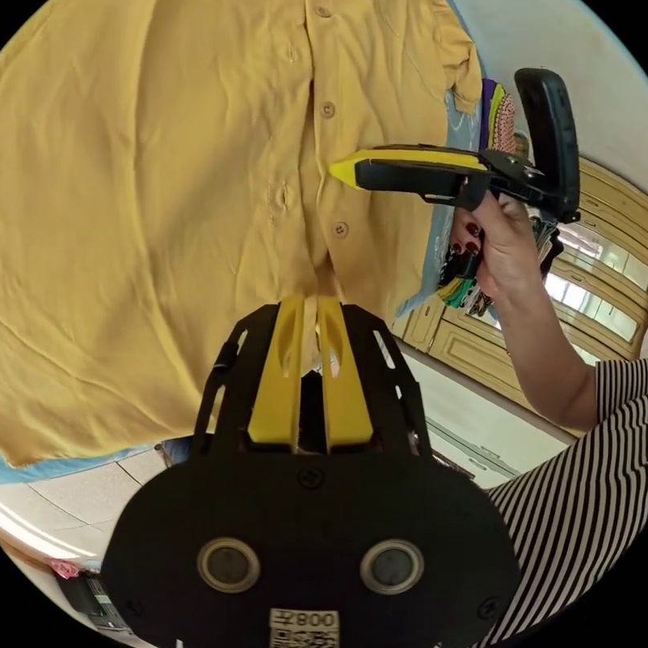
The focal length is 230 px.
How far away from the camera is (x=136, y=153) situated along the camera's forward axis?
0.060 meters

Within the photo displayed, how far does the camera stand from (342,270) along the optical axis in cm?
18.0

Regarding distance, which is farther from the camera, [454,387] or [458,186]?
[454,387]

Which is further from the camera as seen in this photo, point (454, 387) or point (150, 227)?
point (454, 387)

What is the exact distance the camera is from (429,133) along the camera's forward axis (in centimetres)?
20.2

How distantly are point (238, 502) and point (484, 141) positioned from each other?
0.854 m

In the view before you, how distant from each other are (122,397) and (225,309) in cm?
8.7

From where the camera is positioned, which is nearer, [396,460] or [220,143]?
[396,460]

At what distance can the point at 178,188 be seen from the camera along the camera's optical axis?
0.277 ft

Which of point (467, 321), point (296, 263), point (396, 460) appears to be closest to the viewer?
point (396, 460)

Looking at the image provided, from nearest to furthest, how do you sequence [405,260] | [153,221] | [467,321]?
1. [153,221]
2. [405,260]
3. [467,321]

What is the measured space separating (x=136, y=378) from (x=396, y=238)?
26.8 centimetres

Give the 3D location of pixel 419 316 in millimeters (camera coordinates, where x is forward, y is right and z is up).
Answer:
(1568, 694, 48)

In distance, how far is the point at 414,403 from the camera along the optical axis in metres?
0.075

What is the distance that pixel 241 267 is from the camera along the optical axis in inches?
5.26

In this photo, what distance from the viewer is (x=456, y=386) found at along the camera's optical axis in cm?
148.7

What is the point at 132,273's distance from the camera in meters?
0.086

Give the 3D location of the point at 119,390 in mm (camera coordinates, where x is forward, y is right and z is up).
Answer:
(95, -116, -41)

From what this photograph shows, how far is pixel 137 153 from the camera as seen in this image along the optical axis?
60 millimetres

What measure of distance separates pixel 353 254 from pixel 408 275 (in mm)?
153

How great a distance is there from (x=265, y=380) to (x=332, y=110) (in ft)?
0.566

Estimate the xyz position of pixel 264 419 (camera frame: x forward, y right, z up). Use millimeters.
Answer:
(67, -18, -31)
